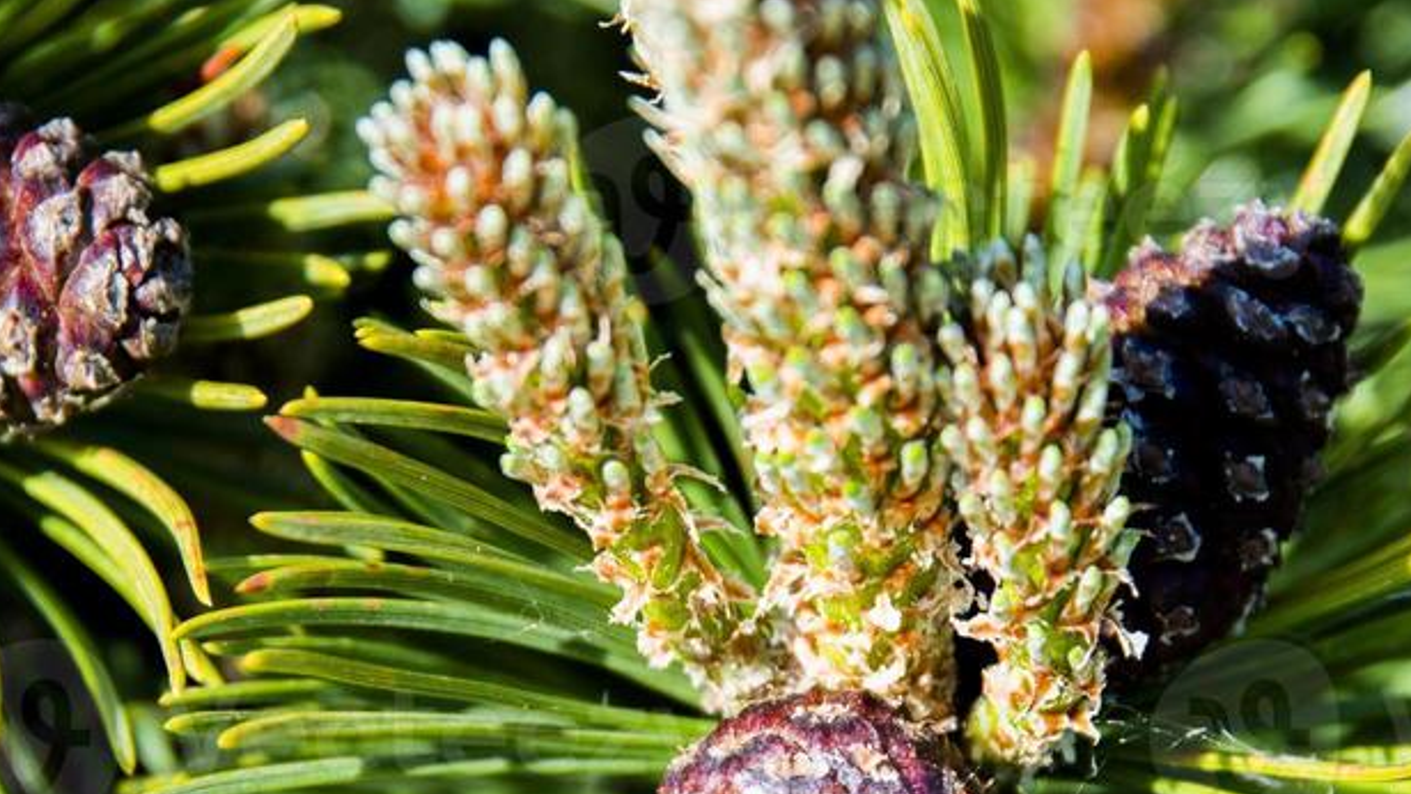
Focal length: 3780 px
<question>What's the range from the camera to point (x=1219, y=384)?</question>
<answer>239mm</answer>
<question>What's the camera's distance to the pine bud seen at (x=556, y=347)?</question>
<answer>224mm</answer>
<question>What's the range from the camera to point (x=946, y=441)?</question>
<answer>227mm</answer>
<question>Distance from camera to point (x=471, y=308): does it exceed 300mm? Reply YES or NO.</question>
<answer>NO</answer>
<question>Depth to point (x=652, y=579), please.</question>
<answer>236mm</answer>
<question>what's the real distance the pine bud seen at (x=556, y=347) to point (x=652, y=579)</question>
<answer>18mm</answer>
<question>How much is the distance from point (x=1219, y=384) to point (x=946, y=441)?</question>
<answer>22mm</answer>
